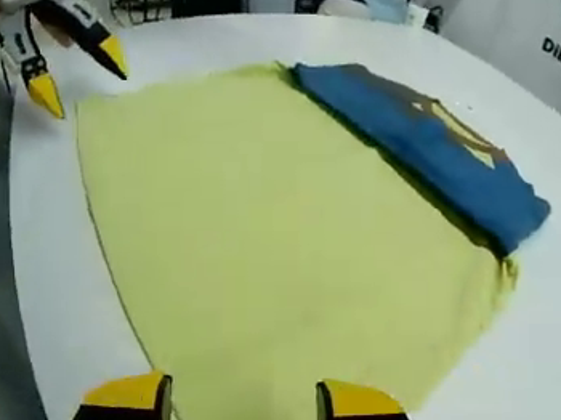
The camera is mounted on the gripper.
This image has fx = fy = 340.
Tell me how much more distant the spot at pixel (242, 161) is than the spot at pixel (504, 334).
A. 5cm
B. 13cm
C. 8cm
C. 8cm
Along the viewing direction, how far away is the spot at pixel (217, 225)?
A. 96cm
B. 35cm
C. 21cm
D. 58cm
C. 21cm
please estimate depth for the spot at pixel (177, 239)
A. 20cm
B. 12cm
A. 20cm
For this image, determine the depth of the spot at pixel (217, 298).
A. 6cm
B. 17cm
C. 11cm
B. 17cm
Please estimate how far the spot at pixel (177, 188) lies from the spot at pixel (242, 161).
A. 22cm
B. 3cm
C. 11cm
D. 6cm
D. 6cm
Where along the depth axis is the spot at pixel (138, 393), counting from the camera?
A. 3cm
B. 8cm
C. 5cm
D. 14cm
B. 8cm
